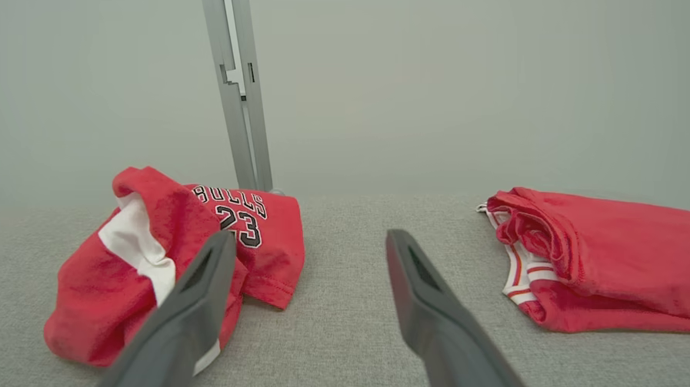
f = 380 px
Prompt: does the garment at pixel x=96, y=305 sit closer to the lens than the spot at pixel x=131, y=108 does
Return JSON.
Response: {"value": true}

